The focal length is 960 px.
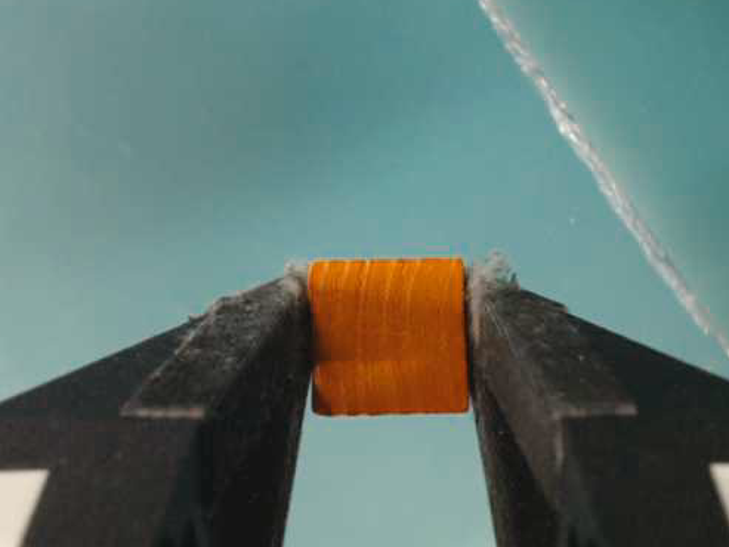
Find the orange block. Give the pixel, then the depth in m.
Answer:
[389, 336], 0.138 m

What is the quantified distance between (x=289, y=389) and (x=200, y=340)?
22 millimetres

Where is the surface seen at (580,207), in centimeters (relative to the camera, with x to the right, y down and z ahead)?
(6.7, -2.0, 29.5)

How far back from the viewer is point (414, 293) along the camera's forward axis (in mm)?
138

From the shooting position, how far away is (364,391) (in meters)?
0.138

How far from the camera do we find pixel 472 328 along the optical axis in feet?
0.466

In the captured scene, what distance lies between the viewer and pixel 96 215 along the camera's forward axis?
29.7cm

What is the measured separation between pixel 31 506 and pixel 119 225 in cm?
22.6

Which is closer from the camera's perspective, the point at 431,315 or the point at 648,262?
the point at 431,315

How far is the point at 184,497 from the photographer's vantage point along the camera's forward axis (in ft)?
0.276

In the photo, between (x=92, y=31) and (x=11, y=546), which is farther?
(x=92, y=31)

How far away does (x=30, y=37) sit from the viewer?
30.1 cm

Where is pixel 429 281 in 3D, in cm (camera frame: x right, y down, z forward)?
(0.9, 0.1, 13.8)

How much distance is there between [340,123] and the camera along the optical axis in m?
0.299

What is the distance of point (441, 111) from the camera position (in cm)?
29.8

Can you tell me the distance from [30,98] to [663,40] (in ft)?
0.644

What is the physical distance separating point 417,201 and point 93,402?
21.0 cm

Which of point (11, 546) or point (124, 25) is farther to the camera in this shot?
point (124, 25)
